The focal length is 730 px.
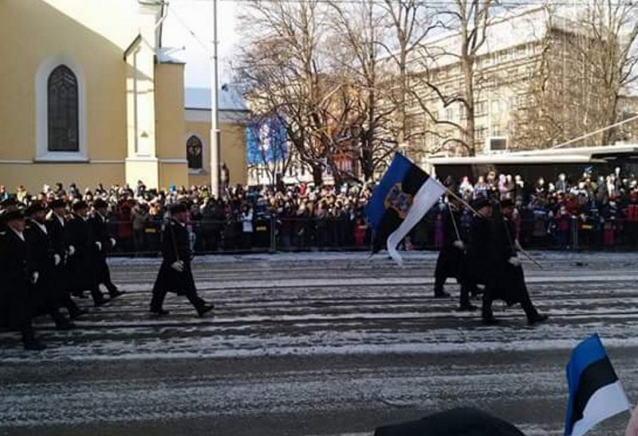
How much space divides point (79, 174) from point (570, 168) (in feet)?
73.3

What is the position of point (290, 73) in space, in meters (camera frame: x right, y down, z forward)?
(-1.45, -7.37, 37.41)

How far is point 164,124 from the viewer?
120 ft

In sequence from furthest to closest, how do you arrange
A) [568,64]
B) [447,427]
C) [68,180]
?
[568,64] → [68,180] → [447,427]

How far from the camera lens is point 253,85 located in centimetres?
3781

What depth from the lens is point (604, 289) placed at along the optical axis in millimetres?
13773

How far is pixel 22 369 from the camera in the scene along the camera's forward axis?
8000mm

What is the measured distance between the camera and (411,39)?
40.2 m

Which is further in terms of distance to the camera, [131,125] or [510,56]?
[510,56]

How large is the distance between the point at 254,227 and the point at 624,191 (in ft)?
41.4

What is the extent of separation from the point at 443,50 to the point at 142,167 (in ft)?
57.7

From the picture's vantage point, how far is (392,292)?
13578 mm

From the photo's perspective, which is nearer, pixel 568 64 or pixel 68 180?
pixel 68 180

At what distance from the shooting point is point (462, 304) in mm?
11602

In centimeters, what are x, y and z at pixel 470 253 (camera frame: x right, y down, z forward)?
(236, 56, 1140)

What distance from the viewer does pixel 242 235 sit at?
72.7 feet

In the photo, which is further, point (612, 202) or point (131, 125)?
point (131, 125)

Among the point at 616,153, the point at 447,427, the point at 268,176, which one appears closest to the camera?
the point at 447,427

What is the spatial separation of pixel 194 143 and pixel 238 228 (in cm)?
4141

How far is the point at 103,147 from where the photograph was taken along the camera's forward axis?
35625 millimetres

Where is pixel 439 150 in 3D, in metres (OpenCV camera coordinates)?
(7.17, -4.05, 43.78)

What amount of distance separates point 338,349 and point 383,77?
105ft

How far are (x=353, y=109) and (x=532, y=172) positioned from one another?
1122 cm
